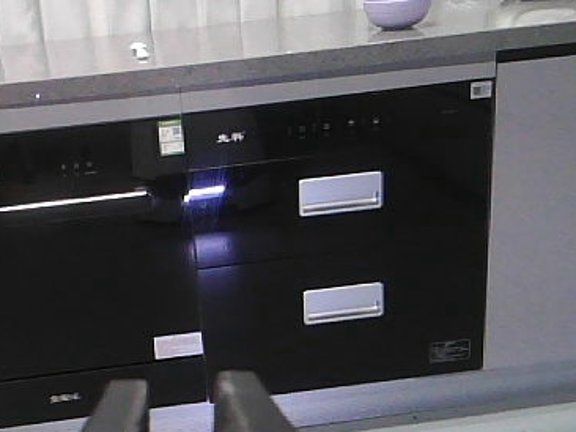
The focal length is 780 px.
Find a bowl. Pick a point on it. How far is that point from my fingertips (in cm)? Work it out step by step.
Where the fingertips would meet: pixel (176, 427), depth ≈ 12.0 cm
Bowl: pixel (398, 11), depth ≈ 149.9 cm
Forward = object depth − fingertip depth = 149.9 − 12.0 = 137.9 cm
Right of the fingertips ≈ 42.7 cm
Down from the fingertips ≈ -45.0 cm
Straight-line distance = √(forward² + right² + down²) = √(137.9² + 42.7² + (-45.0)²) = 151.2 cm
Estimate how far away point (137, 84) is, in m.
1.40
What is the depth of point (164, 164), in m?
1.47
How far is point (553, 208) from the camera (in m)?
1.56
